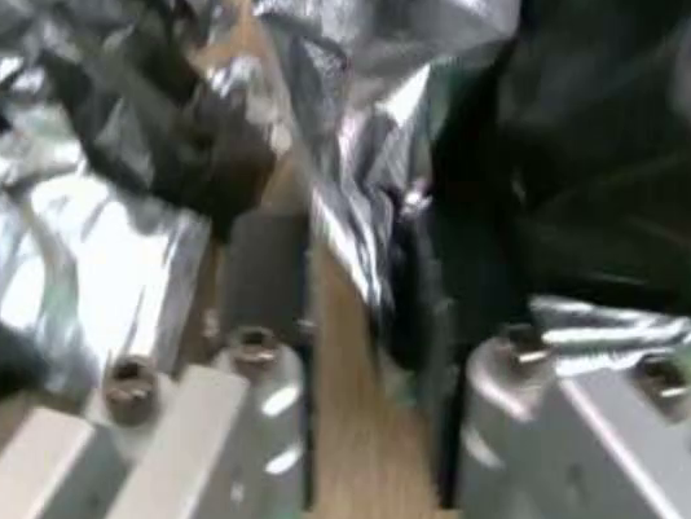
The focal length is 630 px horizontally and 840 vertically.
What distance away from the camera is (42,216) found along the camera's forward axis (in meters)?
0.243

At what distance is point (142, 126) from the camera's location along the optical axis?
26.2 centimetres

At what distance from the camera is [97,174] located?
0.835 feet

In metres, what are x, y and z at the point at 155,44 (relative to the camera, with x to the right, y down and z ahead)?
(-0.105, -0.088, 0.336)

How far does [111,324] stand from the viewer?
0.253 meters

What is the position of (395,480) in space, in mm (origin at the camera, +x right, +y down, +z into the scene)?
(22, 77, 308)

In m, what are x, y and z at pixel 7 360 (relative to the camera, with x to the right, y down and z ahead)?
(-0.138, 0.031, 0.249)

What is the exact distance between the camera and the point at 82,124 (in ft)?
0.825

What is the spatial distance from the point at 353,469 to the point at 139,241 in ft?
0.431

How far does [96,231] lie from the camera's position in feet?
0.827

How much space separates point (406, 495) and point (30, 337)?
17.5 cm

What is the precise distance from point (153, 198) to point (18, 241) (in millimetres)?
54

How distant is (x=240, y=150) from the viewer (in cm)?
31.3

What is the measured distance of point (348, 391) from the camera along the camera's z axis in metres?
0.331

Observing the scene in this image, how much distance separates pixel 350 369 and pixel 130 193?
0.449 feet

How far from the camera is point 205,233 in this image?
0.269 meters
